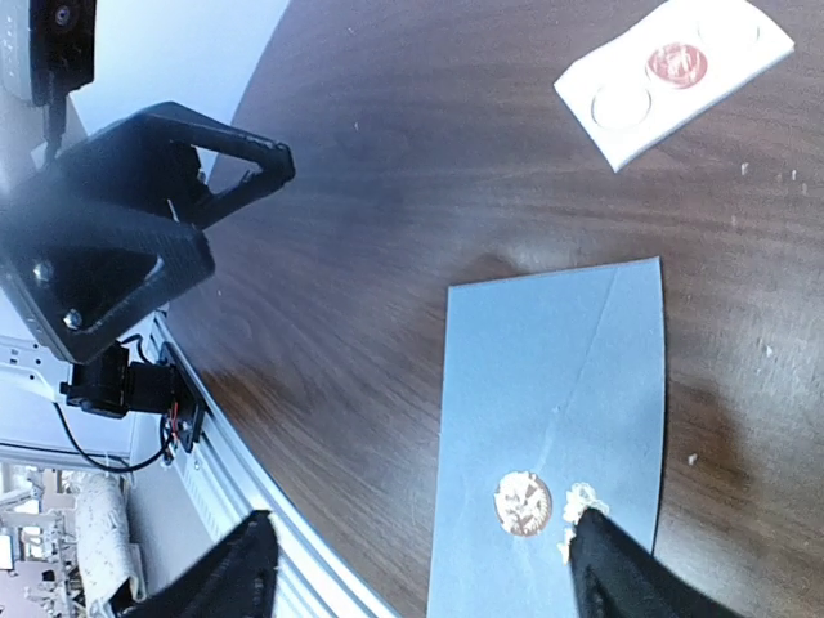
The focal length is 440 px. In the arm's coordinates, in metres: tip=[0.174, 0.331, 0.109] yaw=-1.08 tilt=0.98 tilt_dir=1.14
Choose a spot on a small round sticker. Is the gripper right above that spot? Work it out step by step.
Small round sticker: at (676, 63)
Where the gripper would land: (586, 488)
Offset right in the picture: about 0.081 m
Offset up in the picture: about 0.183 m
Picture right, in the arm's axes = (cos(yaw), sin(yaw)) = (cos(-1.08), sin(-1.08)) = (0.471, -0.882)
Picture up, in the arm's axes = (-sin(yaw), cos(yaw)) = (0.882, 0.471)
Move = offset right * picture right + offset up * picture up = 0.081 * (0.471, -0.882) + 0.183 * (0.882, 0.471) = (0.200, 0.015) m
New position = tip + move = (0.174, 0.331) + (0.200, 0.015) = (0.374, 0.346) m
Distance to move = sqrt(0.200^2 + 0.015^2) = 0.201 m
Lined up (within 0.02 m)? 0.201 >= 0.02, so no
